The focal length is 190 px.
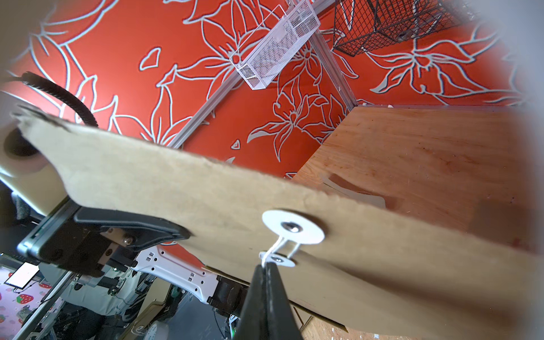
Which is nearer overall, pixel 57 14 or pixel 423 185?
pixel 423 185

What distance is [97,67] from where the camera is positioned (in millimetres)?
541

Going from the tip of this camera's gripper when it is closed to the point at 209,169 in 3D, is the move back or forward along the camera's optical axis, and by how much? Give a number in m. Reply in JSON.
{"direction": "back", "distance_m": 0.031}

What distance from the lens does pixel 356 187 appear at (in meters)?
0.56

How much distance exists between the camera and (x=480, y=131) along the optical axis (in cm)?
42.6

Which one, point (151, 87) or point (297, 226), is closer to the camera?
point (297, 226)

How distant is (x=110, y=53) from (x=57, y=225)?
23.85 inches

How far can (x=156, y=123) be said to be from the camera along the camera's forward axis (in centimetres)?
62.7

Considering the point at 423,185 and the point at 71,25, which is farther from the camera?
the point at 71,25

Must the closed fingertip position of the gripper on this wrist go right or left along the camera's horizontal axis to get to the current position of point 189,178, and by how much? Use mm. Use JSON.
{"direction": "left", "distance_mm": 30}

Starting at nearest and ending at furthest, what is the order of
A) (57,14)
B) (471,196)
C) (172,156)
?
(172,156) → (471,196) → (57,14)

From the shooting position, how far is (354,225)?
6.3cm

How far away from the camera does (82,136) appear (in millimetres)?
70

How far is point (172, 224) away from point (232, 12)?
694 millimetres

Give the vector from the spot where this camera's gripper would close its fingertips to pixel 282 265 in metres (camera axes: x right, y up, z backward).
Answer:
(0.010, -0.010, -0.028)

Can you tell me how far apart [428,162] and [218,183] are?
1.861 ft

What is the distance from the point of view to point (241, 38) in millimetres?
647

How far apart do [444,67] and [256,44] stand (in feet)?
1.80

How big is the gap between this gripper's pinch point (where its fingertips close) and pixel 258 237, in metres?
0.02

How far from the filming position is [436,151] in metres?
0.47

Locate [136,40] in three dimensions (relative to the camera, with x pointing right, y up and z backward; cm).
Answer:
(-37.7, 34.1, -55.4)

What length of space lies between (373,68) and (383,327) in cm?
70.8

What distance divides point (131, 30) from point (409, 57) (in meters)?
0.79

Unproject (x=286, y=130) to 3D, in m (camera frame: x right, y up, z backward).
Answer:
(0.084, 0.139, -0.798)

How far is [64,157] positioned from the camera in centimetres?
8.3

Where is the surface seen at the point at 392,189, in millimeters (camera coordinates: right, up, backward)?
(320, -57, -483)

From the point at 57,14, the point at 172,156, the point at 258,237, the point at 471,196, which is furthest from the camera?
the point at 57,14
